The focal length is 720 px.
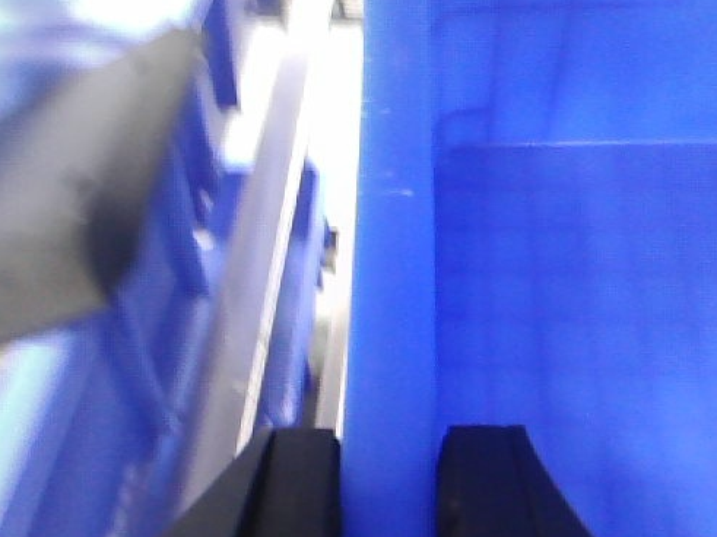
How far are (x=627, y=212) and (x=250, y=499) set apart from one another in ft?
0.855

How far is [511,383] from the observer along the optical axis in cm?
27.9

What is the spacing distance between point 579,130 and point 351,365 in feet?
0.805

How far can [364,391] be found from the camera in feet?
0.354

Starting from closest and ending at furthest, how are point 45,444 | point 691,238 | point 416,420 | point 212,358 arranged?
1. point 416,420
2. point 45,444
3. point 691,238
4. point 212,358

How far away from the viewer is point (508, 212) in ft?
1.059

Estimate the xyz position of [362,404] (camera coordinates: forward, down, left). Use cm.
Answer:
(10.8, 2.0, -0.1)

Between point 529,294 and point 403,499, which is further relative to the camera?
point 529,294

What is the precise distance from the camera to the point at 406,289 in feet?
0.381

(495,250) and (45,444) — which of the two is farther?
(495,250)

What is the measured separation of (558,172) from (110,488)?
246 mm

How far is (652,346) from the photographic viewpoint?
28.4cm

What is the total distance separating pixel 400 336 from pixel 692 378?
208 millimetres

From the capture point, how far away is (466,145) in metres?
0.331

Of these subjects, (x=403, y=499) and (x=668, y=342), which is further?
(x=668, y=342)

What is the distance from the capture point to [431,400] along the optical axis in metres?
0.114

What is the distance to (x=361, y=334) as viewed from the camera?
0.112 meters

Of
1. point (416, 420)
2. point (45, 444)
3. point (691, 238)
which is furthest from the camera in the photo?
point (691, 238)

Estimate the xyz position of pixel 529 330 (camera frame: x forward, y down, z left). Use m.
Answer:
(0.292, 0.025, -0.069)

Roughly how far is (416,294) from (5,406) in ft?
0.561

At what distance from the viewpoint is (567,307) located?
0.299m

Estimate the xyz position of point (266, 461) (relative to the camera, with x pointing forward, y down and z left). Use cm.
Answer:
(10.5, 2.8, 1.3)

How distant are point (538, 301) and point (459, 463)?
8.24 inches
